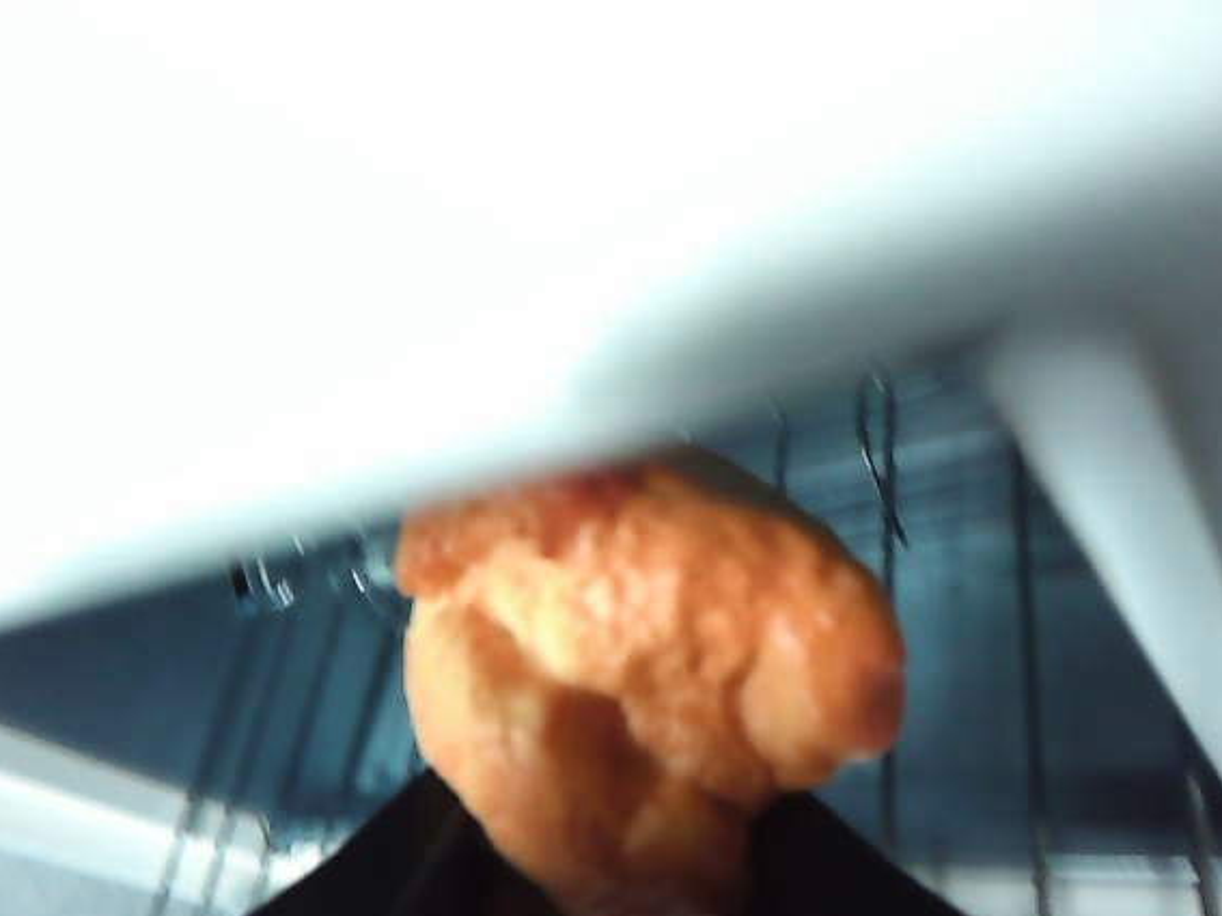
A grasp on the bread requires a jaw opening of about 39 mm.
